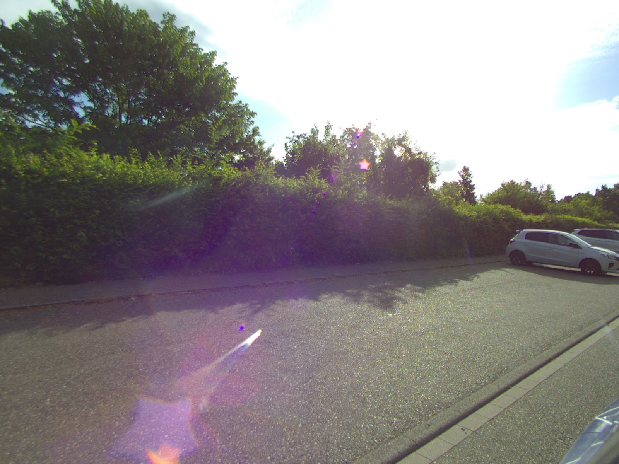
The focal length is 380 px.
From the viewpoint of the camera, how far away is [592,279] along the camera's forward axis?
12.5m

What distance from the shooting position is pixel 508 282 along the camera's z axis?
10.6 metres

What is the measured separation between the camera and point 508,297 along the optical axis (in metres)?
8.46

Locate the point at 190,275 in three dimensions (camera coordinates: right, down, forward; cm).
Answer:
(-264, 94, 847)

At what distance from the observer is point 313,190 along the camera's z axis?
472 inches

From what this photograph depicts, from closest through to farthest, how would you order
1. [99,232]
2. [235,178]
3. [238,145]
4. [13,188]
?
[13,188]
[99,232]
[235,178]
[238,145]

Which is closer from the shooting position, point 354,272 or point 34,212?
point 34,212

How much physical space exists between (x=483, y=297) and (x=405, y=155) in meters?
13.9

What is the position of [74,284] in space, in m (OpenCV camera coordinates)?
(-4.35, 0.93, 7.00)

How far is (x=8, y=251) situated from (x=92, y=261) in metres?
1.39

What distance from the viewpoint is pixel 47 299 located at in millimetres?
5802

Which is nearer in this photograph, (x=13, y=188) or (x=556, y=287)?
(x=13, y=188)

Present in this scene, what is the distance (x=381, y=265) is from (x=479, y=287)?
322 centimetres

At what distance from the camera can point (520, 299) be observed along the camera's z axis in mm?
8283

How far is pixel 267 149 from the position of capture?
17743 mm

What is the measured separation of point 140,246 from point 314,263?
497 centimetres

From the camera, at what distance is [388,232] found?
13673mm

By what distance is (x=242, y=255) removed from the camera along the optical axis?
379 inches

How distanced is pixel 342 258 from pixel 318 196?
209 cm

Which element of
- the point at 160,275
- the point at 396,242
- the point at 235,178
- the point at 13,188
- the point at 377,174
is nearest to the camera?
the point at 13,188

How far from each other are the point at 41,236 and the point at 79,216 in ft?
2.36

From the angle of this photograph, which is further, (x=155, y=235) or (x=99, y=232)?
(x=155, y=235)

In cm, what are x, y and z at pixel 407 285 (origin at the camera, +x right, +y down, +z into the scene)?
(233, 122, 925)
